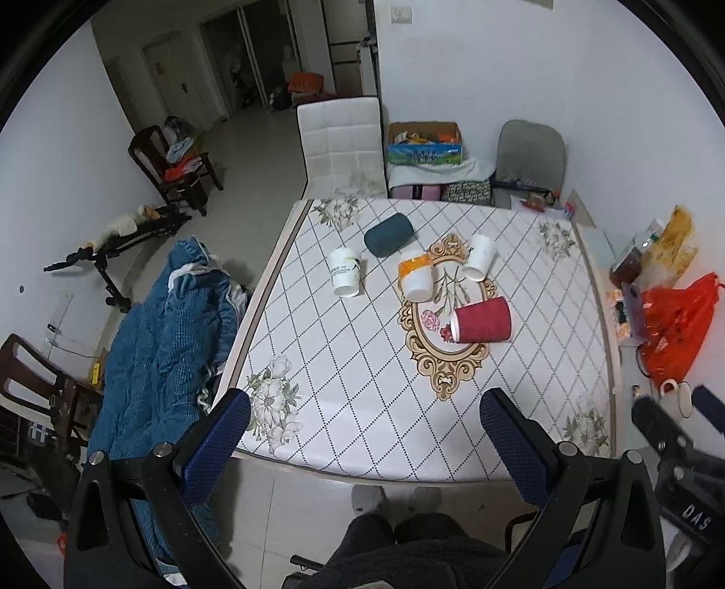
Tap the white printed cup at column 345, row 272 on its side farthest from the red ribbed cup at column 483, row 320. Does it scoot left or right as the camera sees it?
right
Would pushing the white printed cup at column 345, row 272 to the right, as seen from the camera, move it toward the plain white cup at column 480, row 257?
yes
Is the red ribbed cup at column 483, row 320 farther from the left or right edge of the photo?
left
